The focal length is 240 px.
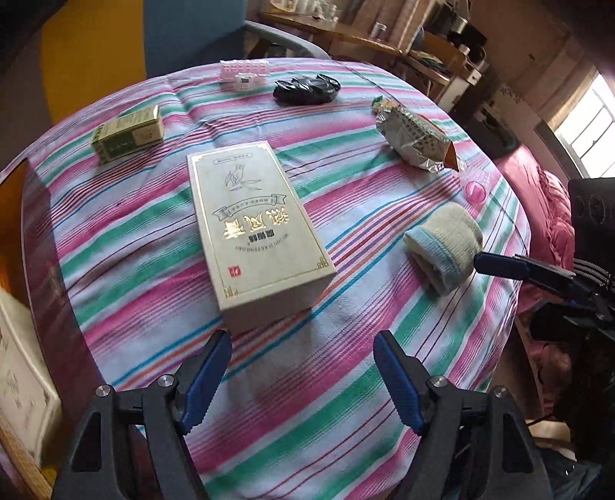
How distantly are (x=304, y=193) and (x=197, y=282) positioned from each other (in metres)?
0.104

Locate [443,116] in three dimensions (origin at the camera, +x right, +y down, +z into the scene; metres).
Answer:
(0.319, -0.344, 0.381)

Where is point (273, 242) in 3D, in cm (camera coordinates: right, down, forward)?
(-1.2, -1.1, 9.9)

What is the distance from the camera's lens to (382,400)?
0.125m

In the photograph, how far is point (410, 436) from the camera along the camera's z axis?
0.120 meters

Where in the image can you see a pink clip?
(245, 68)

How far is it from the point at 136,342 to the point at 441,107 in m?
2.329

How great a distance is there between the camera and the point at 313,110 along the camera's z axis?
0.786 ft

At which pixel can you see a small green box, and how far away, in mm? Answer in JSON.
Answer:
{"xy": [127, 132], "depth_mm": 137}

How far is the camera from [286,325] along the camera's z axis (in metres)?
0.135

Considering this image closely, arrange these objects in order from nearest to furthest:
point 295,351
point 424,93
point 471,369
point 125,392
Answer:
1. point 125,392
2. point 295,351
3. point 471,369
4. point 424,93

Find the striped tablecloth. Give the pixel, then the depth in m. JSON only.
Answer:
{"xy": [345, 384], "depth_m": 0.127}

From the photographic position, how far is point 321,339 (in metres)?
0.136

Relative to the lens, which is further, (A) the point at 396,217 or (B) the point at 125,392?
(A) the point at 396,217

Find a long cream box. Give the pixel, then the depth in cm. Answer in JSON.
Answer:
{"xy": [254, 230], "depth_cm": 9.9}

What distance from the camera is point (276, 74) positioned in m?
0.266

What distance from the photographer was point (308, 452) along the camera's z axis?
105mm

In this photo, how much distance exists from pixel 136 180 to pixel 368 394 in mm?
232

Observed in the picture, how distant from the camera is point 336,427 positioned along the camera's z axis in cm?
11.4

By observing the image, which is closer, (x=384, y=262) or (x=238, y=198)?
(x=238, y=198)

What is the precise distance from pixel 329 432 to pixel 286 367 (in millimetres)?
48
